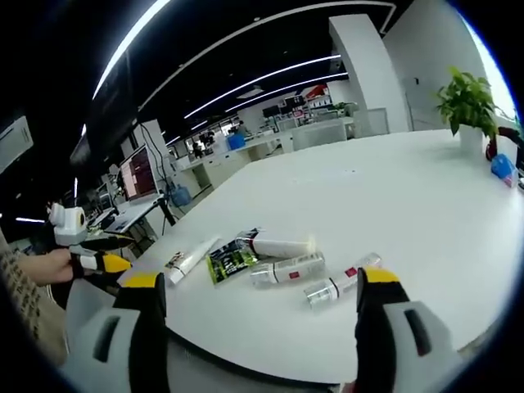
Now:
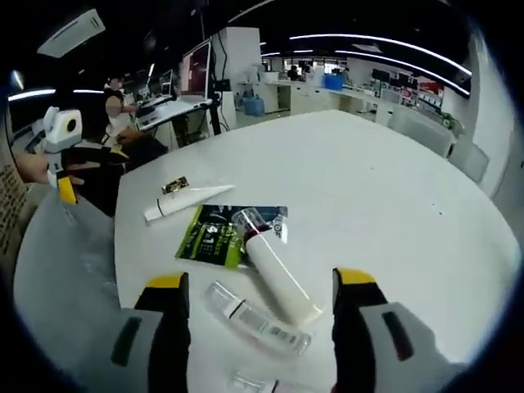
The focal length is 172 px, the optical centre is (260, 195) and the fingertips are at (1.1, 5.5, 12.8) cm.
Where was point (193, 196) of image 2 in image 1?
[196, 251]
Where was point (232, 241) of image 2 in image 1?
[242, 256]
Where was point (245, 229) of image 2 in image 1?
[246, 243]
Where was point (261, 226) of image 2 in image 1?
[254, 234]
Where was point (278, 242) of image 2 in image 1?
[268, 234]
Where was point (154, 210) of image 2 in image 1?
[176, 273]
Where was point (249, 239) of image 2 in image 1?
[252, 243]
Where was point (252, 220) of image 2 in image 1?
[247, 236]
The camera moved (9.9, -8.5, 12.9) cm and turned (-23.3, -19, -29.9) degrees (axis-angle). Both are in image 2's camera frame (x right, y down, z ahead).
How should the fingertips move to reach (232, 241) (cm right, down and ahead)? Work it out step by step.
In image 1: (242, 256)
Lens distortion: small
With the camera's turn undone = (242, 256) rotated by (23.3, 19, 29.9) degrees = (288, 185)
Disparity in x = 288 - 232 = 56 px
Pixels from centre = 288 - 260 = 28 px
Depth = (focal length * move right - pixels from centre * move ahead) / disparity = (172 * 9.9 - 28 * 12.9) / 56 = (1702.8 - 361.2) / 56 = 1341.6 / 56 = 24.0 cm
Right of the camera ≈ -4.1 cm
Down from the camera ≈ 6.5 cm
From the fingertips = (right, down, depth) - fingertips = (-4.1, 6.5, 24.0) - (1.1, 5.5, 12.8) = (-5.2, 1.0, 11.2) cm
Would closing now pinch that exact spot? no
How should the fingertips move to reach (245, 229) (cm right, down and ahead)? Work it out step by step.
In image 1: (246, 243)
Lens distortion: small
With the camera's turn undone = (246, 243) rotated by (23.3, 19, 29.9) degrees = (298, 176)
Disparity in x = 298 - 245 = 53 px
Pixels from centre = 298 - 260 = 38 px
Depth = (focal length * move right - pixels from centre * move ahead) / disparity = (172 * 9.9 - 38 * 12.9) / 53 = (1702.8 - 490.2) / 53 = 1212.6 / 53 = 22.9 cm
Right of the camera = (x - centre x) * depth / focal length = (245 - 260) * 22.9 / 172 = -2.0 cm
Down from the camera = (y - centre y) * depth / focal length = (229 - 195) * 22.9 / 172 = 4.5 cm
From the fingertips = (right, down, depth) - fingertips = (-2.0, 4.5, 22.9) - (1.1, 5.5, 12.8) = (-3.1, -1.0, 10.1) cm
Would closing now pinch that exact spot? no
